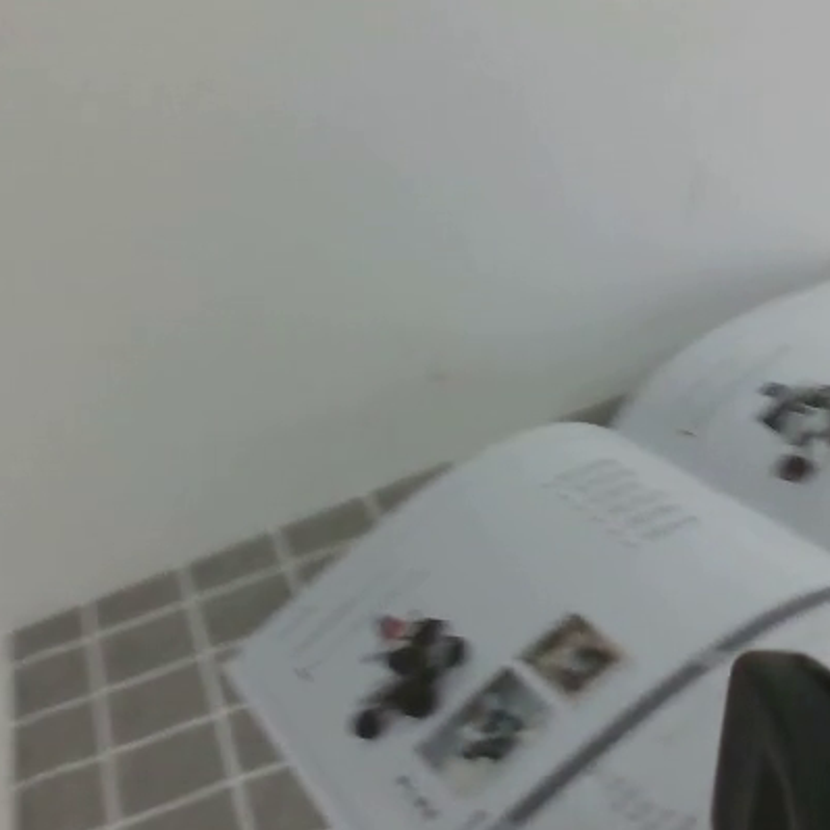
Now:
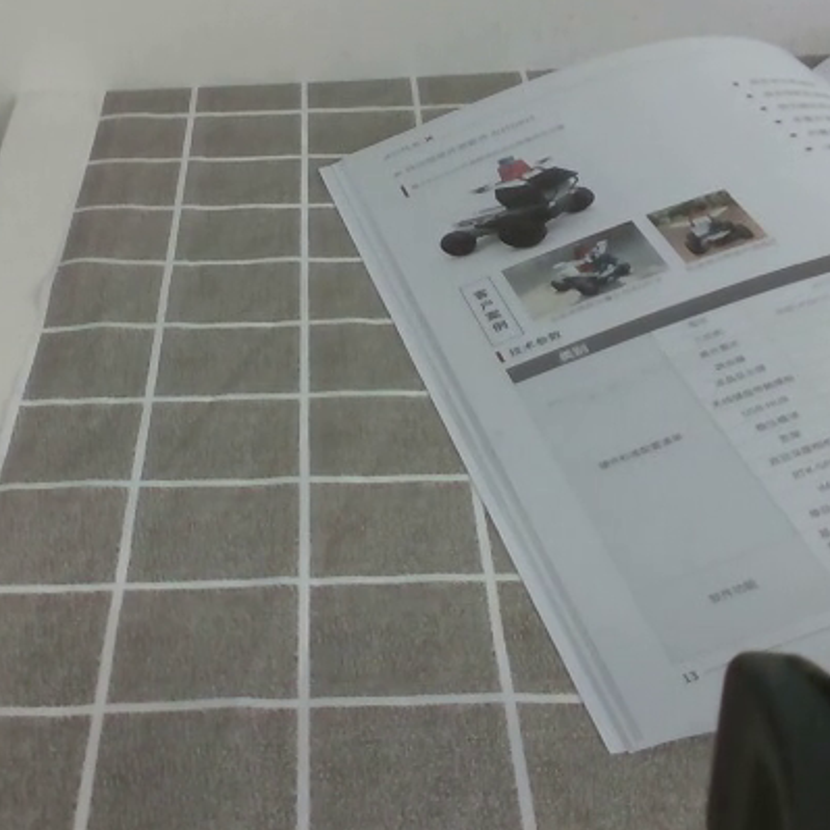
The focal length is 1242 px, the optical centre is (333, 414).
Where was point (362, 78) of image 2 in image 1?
[234, 541]
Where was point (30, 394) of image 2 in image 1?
out of view
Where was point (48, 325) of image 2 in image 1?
out of view
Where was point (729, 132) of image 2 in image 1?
[563, 542]
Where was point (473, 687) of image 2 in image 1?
out of view
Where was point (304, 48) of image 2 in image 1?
[175, 537]
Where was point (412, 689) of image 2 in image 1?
out of view
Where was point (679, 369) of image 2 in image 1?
[595, 827]
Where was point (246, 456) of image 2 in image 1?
out of view
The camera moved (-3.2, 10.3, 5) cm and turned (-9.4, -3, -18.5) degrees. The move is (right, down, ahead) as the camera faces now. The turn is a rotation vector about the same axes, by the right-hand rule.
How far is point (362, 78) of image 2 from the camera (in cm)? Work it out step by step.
In image 1: (234, 541)
Lens distortion: small
With the camera's turn undone = (234, 541) rotated by (9.4, 3, 18.5) degrees = (296, 313)
Shift in y = 313 - 78 = 235 px
Pixels from centre = 313 - 414 = -101 px
Depth = (focal length · move down - pixels from centre · move ahead) / shift = (1242 · 10.3 - (-101) · 5) / 235 = (12792.6 - (-505)) / 235 = 13297.6 / 235 = 56.6 cm
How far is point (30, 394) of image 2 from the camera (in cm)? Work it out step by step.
In image 1: out of view, so can't triangulate
Depth ≈ 39.2 cm
